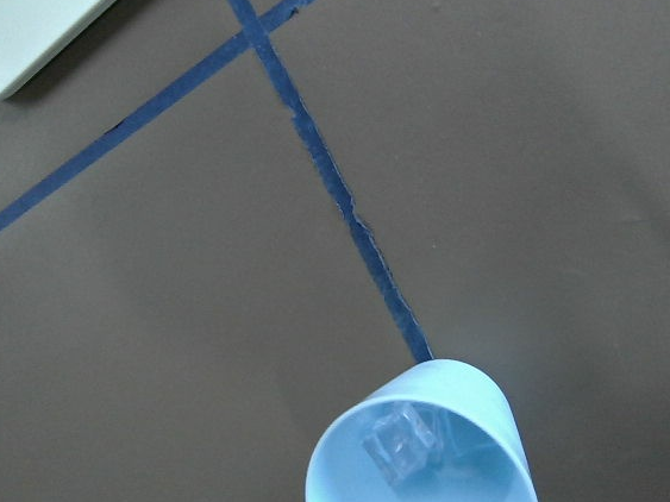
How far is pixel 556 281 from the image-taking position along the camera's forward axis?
9.31 inches

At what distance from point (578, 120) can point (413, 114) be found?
7.1cm

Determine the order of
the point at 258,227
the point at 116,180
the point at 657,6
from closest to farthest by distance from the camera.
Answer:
the point at 657,6 → the point at 258,227 → the point at 116,180

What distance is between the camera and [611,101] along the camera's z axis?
22.4 centimetres

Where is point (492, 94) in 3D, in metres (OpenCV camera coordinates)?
(0.069, -0.069, 0.239)

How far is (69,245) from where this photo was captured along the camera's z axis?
320 millimetres

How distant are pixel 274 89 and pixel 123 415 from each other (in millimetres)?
201

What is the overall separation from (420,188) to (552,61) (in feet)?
0.253

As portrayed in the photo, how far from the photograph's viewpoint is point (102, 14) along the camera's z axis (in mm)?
300

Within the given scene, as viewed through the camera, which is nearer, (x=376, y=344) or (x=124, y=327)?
(x=376, y=344)

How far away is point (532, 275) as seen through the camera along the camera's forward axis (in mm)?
240

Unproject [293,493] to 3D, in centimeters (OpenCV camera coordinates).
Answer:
(-2.1, 12.5, 28.6)

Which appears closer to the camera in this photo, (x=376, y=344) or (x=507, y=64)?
(x=507, y=64)

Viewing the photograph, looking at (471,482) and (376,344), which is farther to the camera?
(376,344)

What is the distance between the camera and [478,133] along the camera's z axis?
242 millimetres

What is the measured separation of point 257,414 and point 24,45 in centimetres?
24.6

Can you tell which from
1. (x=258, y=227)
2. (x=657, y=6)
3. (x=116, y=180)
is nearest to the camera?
(x=657, y=6)

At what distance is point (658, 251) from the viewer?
0.223 meters

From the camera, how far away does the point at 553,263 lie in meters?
0.236

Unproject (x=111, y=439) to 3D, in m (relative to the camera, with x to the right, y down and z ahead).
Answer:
(-0.129, 0.109, 0.322)

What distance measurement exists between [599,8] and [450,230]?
11.0cm

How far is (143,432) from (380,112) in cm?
21.9

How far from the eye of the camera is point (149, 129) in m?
0.297
